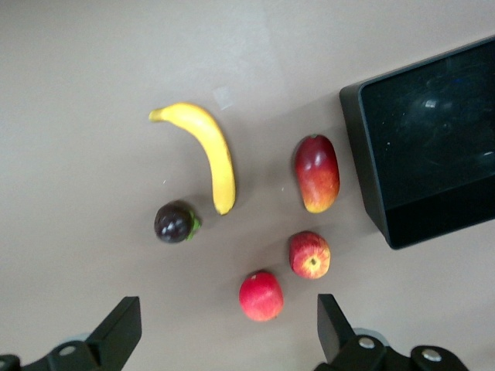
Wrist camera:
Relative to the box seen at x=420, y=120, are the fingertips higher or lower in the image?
Lower
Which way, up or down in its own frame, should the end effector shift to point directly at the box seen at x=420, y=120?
Up
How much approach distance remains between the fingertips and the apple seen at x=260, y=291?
Roughly 31.6 cm
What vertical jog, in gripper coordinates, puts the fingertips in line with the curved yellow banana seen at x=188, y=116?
Up by 14.1 cm
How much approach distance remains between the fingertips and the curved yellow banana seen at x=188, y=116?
Roughly 27.1 cm
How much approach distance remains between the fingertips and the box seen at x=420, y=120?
Roughly 31.7 cm
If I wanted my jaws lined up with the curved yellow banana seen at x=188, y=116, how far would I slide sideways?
Left by 7.7 cm
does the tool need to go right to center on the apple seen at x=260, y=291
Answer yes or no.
Yes
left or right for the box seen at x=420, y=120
Right
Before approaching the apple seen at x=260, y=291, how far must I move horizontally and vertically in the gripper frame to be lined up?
Right by 2.7 cm, then down by 13.5 cm
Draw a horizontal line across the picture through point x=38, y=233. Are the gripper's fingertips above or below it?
Below
